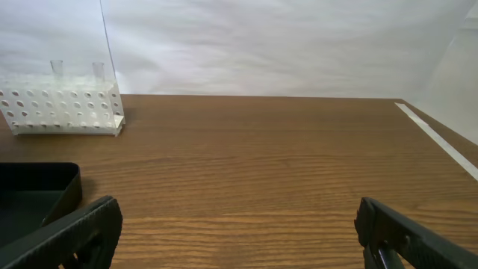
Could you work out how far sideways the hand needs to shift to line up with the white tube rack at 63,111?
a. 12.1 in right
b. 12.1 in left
b.
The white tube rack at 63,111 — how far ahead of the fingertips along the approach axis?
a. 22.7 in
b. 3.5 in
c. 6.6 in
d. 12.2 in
d.
